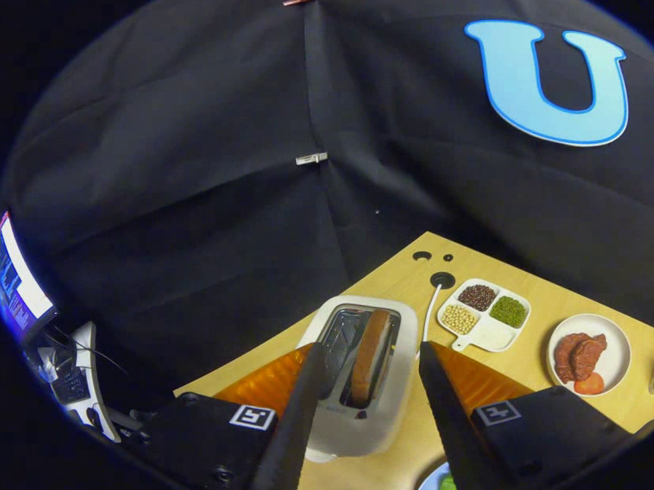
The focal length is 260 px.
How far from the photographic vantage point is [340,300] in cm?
31.6

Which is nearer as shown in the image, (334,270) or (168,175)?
(168,175)

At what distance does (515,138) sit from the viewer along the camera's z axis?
14.85 inches

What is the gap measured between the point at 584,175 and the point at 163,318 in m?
1.145

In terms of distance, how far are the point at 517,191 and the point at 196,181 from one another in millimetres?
791

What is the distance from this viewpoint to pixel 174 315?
0.681 metres

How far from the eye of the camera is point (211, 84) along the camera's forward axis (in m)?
0.534

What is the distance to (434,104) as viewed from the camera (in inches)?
19.04

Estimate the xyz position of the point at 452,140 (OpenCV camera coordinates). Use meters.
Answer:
(0.282, -0.287, 0.508)

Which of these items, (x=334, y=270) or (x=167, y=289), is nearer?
(x=167, y=289)

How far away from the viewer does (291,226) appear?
2.836ft

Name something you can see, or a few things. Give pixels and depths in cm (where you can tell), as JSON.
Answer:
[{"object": "white toaster", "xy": [360, 425], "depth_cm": 17.0}, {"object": "keyboard", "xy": [71, 385]}, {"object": "lit monitor", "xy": [20, 284]}, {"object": "white plate", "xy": [614, 343]}, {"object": "light wooden desk", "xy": [405, 457]}, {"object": "white divided tray", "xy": [492, 337], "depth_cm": 34.6}]

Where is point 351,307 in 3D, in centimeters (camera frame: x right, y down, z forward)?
(2.8, 8.7, 30.1)

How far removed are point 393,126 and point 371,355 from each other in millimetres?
662

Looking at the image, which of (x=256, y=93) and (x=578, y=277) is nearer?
(x=578, y=277)

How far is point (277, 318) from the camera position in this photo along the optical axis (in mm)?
913

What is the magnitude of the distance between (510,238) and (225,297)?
0.844 metres

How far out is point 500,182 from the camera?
1.522ft
